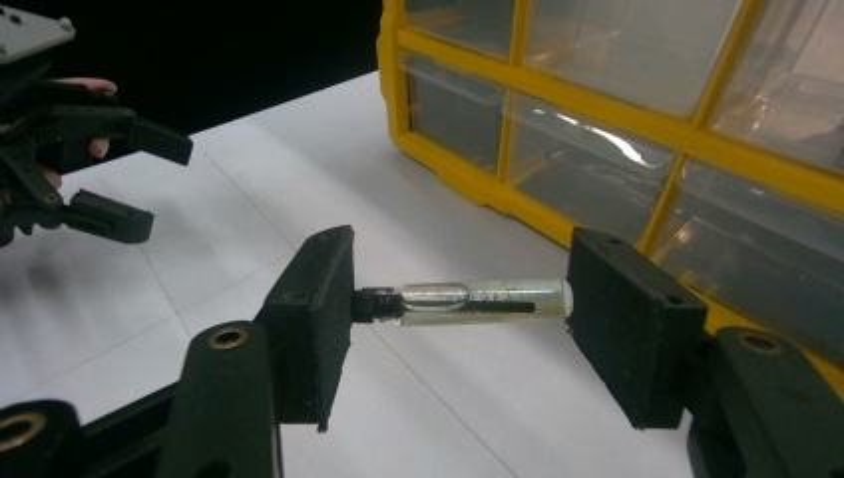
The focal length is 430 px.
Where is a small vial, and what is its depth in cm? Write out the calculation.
Pixel: (478, 299)
Opposite edges: (353, 307), (569, 298)
Apparent size = √((569 − 353)² + (307 − 298)²) = 216 px
Physical size ≈ 4.3 cm
Distance = focal length × physical size / apparent size = 430 × 4.3 / 216 = 8.6 cm
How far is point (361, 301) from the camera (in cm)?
8.7
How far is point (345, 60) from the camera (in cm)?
129.5
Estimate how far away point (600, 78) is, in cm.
25.1
